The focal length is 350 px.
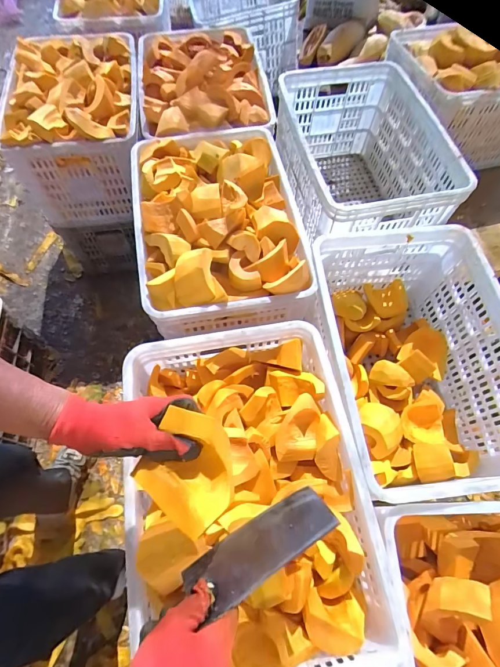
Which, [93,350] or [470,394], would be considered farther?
[93,350]

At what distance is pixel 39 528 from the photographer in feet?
3.080

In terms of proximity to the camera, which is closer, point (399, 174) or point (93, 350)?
point (399, 174)

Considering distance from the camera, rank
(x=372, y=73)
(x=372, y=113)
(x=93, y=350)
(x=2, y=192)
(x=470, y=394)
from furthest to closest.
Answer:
1. (x=2, y=192)
2. (x=93, y=350)
3. (x=372, y=113)
4. (x=372, y=73)
5. (x=470, y=394)

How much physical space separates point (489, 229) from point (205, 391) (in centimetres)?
95.9

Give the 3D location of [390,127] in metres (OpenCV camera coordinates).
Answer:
(0.402, -0.589, 1.011)

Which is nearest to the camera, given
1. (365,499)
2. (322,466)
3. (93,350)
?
(365,499)

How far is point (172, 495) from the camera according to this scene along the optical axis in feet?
1.185

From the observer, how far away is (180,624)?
0.997 feet

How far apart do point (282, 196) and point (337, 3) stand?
108.2cm

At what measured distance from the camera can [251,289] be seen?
70.3 cm

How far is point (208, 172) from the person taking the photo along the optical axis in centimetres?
82.4

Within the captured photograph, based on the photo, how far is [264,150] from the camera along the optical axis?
0.853 metres

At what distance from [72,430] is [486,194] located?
128.1 cm

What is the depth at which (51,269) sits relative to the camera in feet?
4.361

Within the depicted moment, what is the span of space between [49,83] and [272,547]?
1224 mm

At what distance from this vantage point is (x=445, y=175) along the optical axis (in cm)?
81.7

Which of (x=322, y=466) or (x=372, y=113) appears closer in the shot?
(x=322, y=466)

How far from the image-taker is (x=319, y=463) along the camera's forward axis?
1.915 feet

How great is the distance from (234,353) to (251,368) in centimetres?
4.4

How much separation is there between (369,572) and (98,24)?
5.382 ft

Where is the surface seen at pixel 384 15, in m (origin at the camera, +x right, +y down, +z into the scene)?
(0.503, -1.190, 1.326)

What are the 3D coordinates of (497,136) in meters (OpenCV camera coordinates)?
(0.726, -0.579, 1.039)
